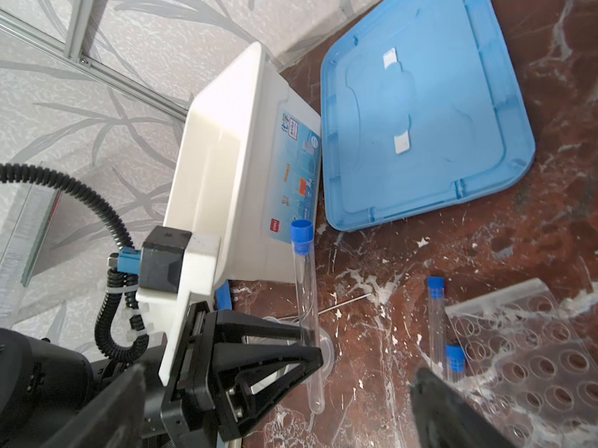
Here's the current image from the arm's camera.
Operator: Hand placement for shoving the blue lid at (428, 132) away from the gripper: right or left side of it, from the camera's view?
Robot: left
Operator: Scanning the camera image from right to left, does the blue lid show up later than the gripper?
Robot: no
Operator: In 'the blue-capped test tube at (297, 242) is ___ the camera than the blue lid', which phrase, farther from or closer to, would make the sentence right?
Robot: closer to
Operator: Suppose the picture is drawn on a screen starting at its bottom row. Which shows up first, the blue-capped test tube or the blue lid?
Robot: the blue-capped test tube
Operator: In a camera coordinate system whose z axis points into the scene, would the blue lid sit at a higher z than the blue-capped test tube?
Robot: yes
